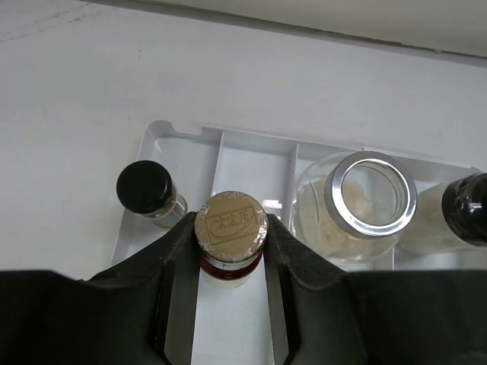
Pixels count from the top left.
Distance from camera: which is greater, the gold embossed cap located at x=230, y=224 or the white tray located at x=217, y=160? That's the white tray.
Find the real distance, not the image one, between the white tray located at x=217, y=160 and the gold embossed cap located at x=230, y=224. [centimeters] Looks like 21.1cm.
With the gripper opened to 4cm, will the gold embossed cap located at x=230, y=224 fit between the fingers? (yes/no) yes
